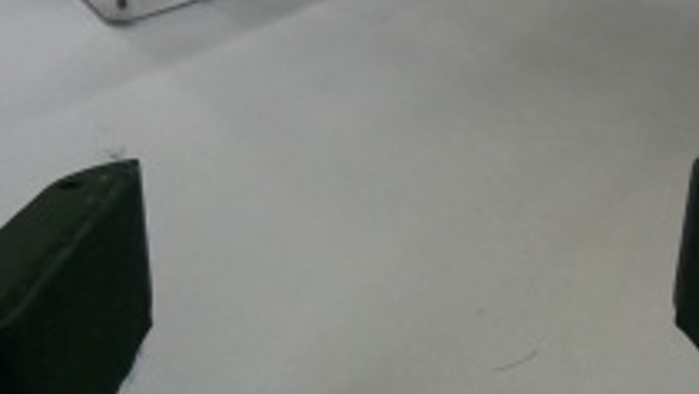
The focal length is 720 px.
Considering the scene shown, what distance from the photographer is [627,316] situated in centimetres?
21.2

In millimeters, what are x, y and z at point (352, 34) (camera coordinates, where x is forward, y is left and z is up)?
(295, -1, 67)

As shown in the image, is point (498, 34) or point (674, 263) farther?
point (498, 34)

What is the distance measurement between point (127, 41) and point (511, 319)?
0.567ft

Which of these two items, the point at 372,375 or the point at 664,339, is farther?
the point at 664,339

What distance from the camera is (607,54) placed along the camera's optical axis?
313 mm

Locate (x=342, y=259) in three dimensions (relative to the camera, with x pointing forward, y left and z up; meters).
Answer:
(0.212, 0.002, -0.018)

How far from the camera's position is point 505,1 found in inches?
13.12

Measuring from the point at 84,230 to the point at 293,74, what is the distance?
198mm

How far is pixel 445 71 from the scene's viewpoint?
0.287m

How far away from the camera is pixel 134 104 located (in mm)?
246

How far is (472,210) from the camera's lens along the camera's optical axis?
0.768 feet

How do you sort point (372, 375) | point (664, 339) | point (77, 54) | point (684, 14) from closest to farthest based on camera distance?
1. point (372, 375)
2. point (664, 339)
3. point (77, 54)
4. point (684, 14)

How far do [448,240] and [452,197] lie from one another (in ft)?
0.063

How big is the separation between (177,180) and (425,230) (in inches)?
3.09

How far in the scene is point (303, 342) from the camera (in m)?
0.191

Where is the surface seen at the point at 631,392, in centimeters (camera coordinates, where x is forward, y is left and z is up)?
(19.4, -7.5, -5.2)

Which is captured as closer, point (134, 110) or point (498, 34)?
point (134, 110)

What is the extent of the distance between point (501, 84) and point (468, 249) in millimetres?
91

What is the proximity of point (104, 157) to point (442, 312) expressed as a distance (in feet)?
0.375

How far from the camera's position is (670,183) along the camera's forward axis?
0.845 feet

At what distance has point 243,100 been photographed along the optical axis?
0.255m

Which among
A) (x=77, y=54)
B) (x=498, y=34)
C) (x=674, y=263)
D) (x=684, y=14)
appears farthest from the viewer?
(x=684, y=14)
